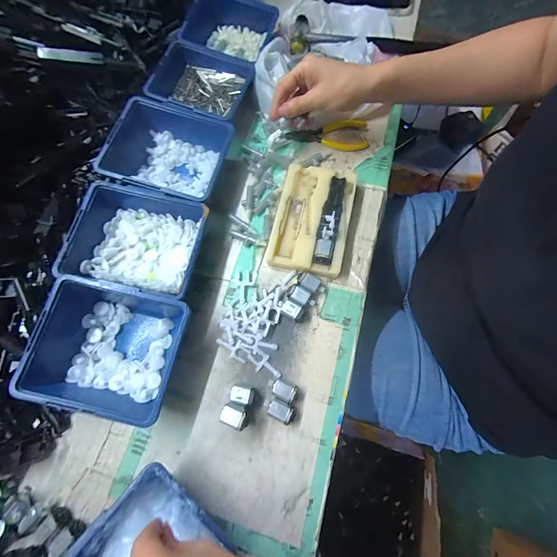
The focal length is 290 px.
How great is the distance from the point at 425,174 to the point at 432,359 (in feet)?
1.67

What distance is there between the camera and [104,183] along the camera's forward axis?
1.104 ft

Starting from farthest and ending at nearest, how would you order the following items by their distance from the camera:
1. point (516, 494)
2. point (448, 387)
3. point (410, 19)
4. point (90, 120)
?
point (516, 494) > point (410, 19) > point (90, 120) > point (448, 387)

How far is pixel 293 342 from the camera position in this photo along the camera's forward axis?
331 millimetres

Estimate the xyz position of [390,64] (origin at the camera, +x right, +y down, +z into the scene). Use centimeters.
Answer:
(12.4, -23.8, 32.4)

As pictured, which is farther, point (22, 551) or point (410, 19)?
point (410, 19)

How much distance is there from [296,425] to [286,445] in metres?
0.02

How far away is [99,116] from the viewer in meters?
0.41

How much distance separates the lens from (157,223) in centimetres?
36.4

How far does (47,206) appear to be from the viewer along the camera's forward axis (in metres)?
0.38

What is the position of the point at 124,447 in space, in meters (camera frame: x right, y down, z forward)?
(-0.163, 0.180, 0.309)

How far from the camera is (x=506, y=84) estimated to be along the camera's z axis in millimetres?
334

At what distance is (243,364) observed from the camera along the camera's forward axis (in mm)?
328

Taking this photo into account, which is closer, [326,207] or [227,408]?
[227,408]

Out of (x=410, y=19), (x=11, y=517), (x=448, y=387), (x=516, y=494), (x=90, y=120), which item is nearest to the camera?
(x=11, y=517)

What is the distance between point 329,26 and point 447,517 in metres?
1.23

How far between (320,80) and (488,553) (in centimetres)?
116.7

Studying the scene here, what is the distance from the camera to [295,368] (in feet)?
1.05

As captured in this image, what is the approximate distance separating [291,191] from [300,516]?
35.2cm

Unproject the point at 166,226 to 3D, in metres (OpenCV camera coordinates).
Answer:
(-0.140, -0.064, 0.362)

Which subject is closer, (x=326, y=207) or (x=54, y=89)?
(x=326, y=207)

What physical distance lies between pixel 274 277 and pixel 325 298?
0.219 ft

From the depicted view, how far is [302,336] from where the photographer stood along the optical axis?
0.33m
